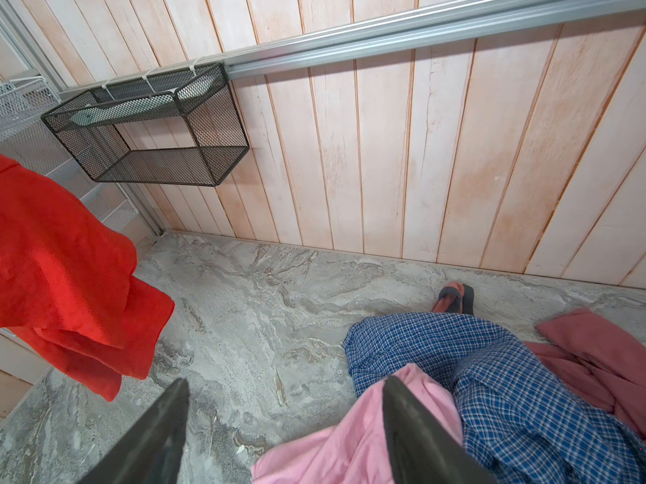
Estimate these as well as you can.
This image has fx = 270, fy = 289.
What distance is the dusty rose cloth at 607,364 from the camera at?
~0.386 m
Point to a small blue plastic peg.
not visible
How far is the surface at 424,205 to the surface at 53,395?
~0.786 m
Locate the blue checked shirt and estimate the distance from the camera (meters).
502,376, 0.289 m
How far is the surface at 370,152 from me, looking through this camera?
~0.464 m
